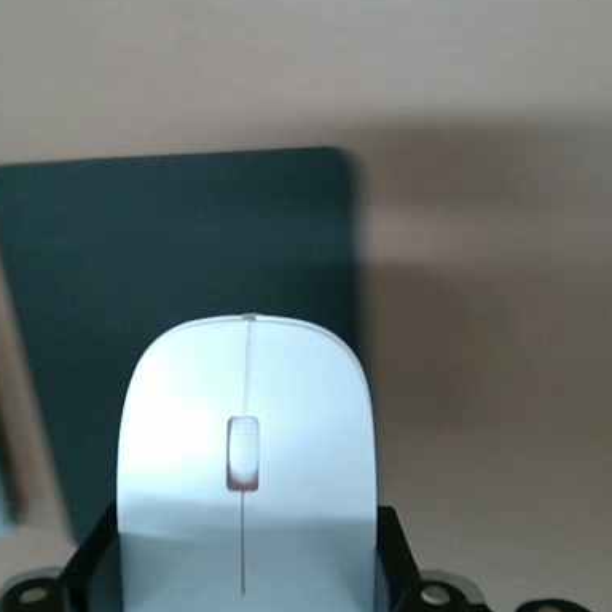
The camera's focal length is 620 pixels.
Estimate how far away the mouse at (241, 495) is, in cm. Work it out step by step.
Actual size ≈ 5.6 cm
Edge pixels: (117, 495), (375, 495)
Size in the image = 375 - 117 = 258 px
Depth = focal length * actual size / size in the image = 620 * 5.6 / 258 = 13.5 cm
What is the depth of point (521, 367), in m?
0.245
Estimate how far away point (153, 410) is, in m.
0.135
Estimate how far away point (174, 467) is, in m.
0.134
